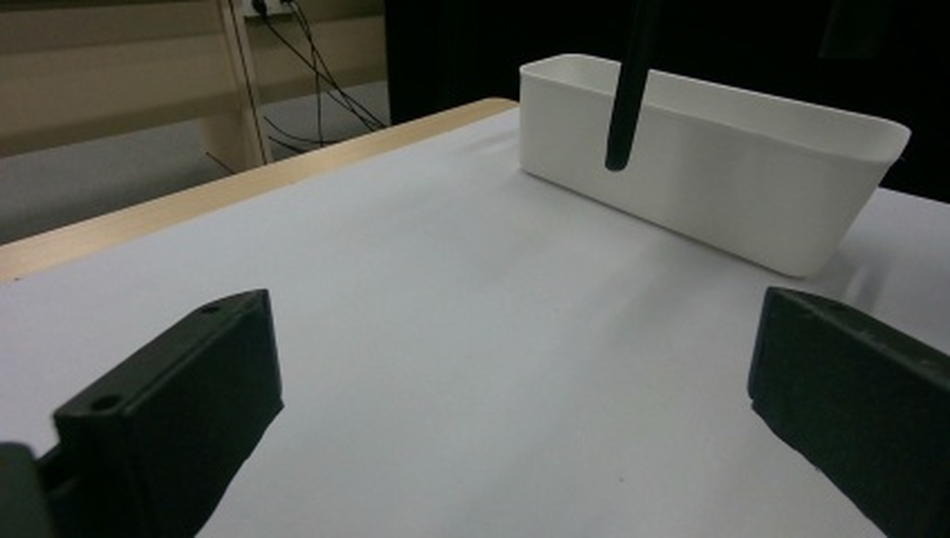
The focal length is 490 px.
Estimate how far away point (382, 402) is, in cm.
24.1
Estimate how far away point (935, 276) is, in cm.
35.5
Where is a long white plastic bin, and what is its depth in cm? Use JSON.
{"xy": [753, 173], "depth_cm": 32.2}
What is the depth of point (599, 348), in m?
0.280
